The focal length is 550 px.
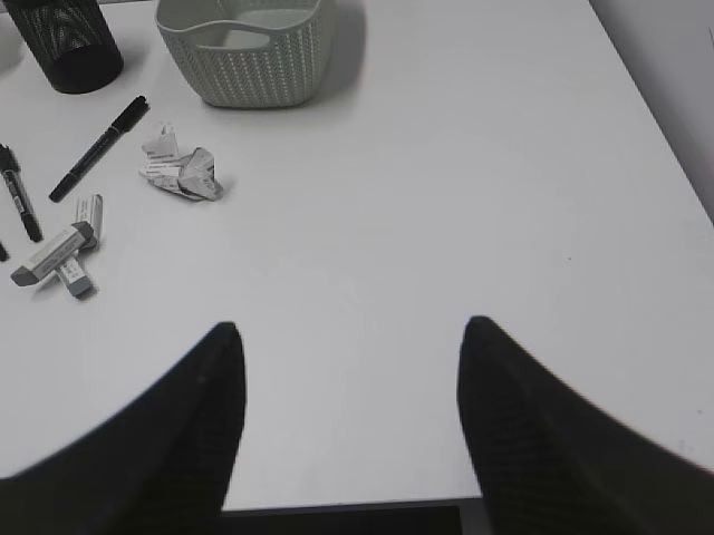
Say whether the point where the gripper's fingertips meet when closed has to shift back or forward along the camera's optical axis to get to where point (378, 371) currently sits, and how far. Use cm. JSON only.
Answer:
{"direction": "forward", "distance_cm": 24.1}

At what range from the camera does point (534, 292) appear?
391 millimetres

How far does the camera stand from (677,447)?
323 millimetres

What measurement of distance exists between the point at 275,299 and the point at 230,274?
43mm

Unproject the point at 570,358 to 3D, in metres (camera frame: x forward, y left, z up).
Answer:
(0.360, -0.138, -0.073)

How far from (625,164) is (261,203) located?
1.002ft

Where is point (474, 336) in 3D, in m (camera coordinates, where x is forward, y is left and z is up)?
(0.108, -0.023, -0.018)

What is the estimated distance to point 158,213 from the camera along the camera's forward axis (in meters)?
0.462

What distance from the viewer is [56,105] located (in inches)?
22.09

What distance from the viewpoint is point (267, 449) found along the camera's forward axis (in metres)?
0.337

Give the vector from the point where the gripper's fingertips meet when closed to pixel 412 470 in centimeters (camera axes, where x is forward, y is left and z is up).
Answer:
(20.3, -3.2, -10.7)

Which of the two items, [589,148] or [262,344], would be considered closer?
[262,344]

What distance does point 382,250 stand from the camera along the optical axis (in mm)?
423

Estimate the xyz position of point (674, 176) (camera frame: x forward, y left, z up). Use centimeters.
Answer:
(44.8, -25.6, 5.7)

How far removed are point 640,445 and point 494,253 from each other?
347 mm

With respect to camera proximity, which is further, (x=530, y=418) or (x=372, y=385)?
(x=372, y=385)

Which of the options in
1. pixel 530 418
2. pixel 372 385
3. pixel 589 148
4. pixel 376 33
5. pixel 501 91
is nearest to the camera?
pixel 530 418

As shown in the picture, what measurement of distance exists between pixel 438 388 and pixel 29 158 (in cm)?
43.0

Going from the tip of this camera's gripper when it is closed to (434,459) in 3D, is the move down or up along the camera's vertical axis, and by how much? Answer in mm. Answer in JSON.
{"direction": "down", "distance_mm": 101}

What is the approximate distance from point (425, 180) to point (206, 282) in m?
0.197

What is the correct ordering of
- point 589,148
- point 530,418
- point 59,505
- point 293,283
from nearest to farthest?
point 59,505, point 530,418, point 293,283, point 589,148

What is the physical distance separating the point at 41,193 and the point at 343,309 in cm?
29.8

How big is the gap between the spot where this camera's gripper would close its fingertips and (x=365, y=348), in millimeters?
256

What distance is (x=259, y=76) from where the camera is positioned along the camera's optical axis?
1.616 ft

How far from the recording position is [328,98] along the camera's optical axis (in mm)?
539

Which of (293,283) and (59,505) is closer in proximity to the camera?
(59,505)

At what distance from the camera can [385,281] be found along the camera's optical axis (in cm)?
40.5
